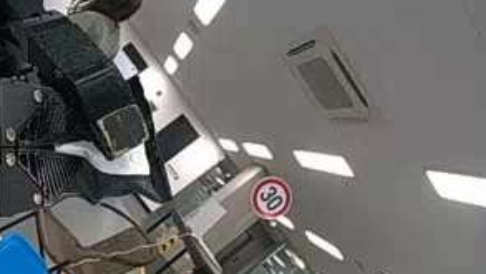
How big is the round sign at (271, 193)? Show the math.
Real size: about 43.6 cm
Edge pixels: (271, 176), (271, 218)
Apparent size = 218 - 176 = 42 px
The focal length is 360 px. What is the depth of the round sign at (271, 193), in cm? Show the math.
Depth = focal length * real size / apparent size = 360 * 43.6 / 42 = 373.7 cm
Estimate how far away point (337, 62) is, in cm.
302.2
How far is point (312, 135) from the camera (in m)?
4.278
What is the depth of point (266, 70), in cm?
421.0
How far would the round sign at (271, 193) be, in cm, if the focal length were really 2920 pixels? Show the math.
Depth = focal length * real size / apparent size = 2920 * 43.6 / 42 = 3031.2 cm
